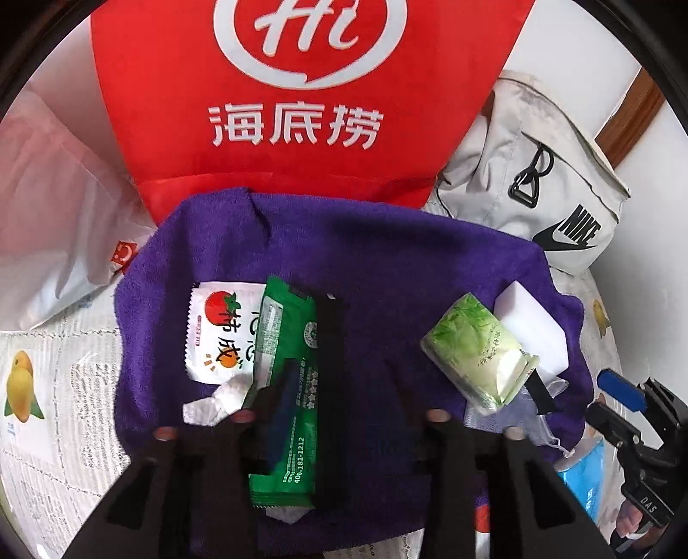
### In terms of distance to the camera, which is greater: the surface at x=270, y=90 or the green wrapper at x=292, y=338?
green wrapper at x=292, y=338

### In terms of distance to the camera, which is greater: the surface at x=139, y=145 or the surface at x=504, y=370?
surface at x=504, y=370

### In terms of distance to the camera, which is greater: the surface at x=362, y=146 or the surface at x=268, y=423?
surface at x=362, y=146

